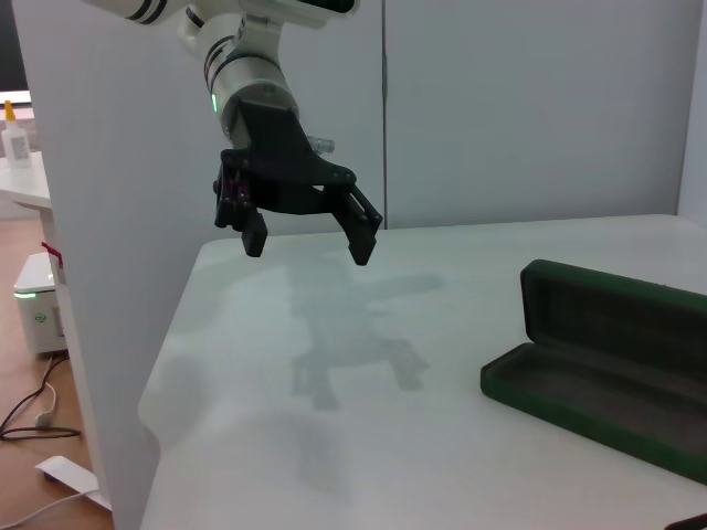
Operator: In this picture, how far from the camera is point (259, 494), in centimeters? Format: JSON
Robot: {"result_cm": 35.6}
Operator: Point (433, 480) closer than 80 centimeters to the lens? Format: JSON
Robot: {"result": true}
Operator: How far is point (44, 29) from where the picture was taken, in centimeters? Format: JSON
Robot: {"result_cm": 70.3}
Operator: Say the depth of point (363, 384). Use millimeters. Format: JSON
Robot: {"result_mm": 465}
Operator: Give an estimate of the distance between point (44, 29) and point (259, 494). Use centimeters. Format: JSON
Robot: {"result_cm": 57.6}
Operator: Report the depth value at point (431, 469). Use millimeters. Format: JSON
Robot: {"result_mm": 376}
